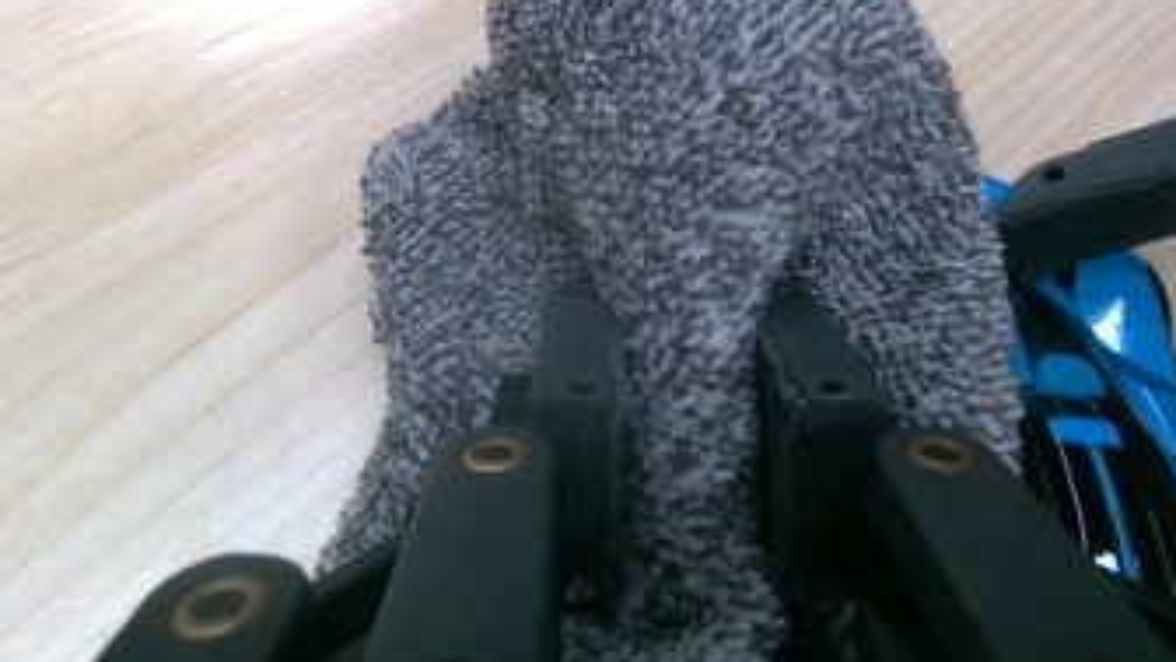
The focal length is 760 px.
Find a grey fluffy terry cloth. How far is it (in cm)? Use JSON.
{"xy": [701, 141], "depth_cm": 7.7}
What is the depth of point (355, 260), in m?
0.146
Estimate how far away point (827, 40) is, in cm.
8.2
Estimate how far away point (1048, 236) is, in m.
0.126
